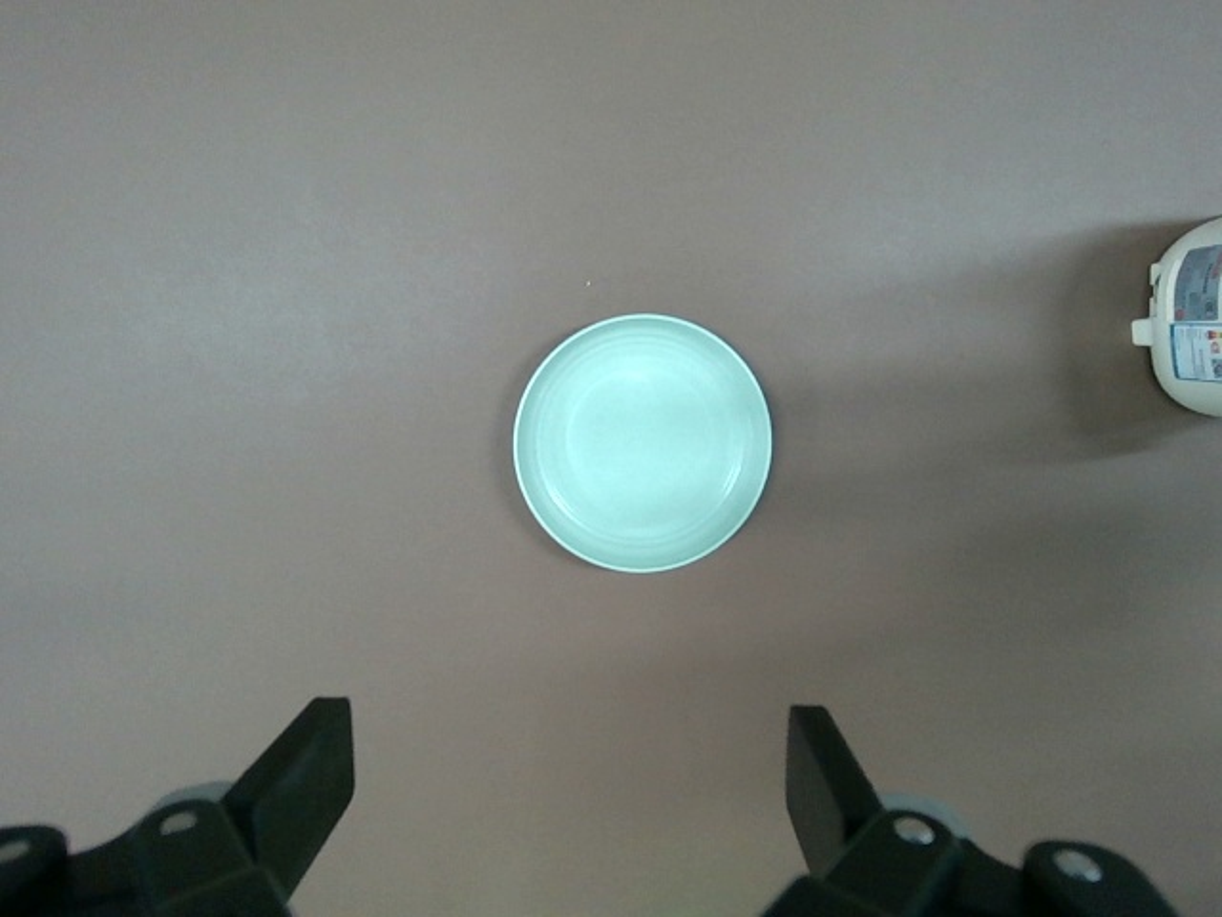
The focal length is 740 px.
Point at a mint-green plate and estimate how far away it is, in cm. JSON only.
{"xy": [642, 430], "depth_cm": 54.5}
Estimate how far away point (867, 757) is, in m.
0.611
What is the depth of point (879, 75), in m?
0.510
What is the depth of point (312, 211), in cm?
52.2
